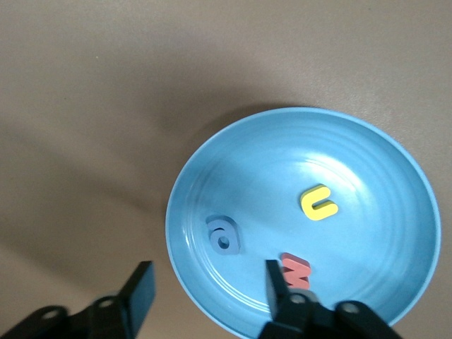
Would moving the gripper 10 centimetres in its pointing direction leave it still before the blue plate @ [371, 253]? Return a boolean. Answer: false
Where's the blue plate relative to the claw, left or right? Answer: right
